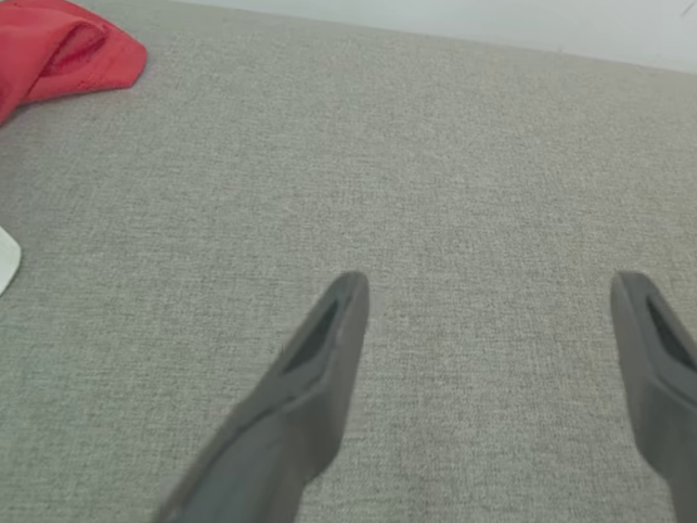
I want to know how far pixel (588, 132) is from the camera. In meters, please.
Roughly 0.331 m from the viewpoint.
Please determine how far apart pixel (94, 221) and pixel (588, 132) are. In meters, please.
roughly 0.250 m
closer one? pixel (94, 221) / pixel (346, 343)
Pixel (346, 343) is closest.
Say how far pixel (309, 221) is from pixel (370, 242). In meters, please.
Best guess: 0.028 m.
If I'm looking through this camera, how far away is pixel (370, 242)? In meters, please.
0.262 m, roughly.
